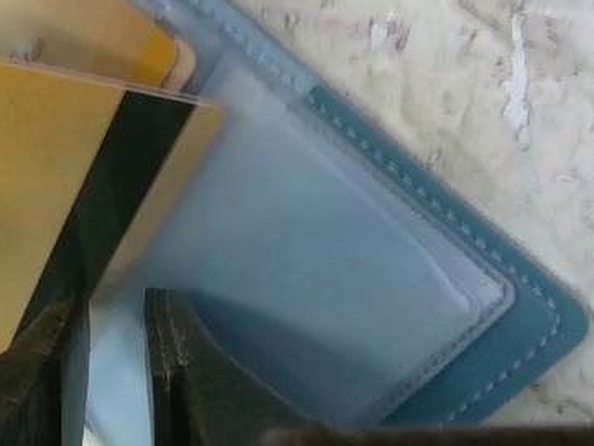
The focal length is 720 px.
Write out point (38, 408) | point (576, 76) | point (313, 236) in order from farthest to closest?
point (313, 236) > point (576, 76) > point (38, 408)

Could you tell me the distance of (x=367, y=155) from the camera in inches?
4.96

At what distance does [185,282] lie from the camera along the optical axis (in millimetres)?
145

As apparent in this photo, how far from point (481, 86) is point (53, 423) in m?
0.082

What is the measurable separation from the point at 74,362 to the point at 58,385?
0.89 inches

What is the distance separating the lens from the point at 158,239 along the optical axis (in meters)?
0.144

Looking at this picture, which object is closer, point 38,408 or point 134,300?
point 38,408

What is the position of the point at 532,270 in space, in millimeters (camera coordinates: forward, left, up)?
(121, -36, -7)

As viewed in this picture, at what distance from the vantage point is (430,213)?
4.90 inches

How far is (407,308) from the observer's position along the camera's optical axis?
13.0 centimetres

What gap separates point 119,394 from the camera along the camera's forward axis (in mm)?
160

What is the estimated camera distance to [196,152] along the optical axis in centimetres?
13.3

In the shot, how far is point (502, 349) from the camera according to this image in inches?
4.93

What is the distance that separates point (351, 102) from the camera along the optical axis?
0.127m

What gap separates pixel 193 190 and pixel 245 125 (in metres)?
0.017

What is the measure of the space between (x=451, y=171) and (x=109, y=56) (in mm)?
65

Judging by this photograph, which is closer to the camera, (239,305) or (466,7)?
(466,7)

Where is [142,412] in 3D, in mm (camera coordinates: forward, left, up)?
(159, 35, -43)

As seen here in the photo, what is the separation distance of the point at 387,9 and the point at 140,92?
0.141 feet

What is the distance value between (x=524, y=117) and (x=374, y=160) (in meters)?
0.024

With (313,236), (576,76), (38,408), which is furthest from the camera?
(313,236)

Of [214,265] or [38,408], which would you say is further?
[214,265]

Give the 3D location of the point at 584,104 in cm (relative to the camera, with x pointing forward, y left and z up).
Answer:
(11.4, -4.1, 1.7)
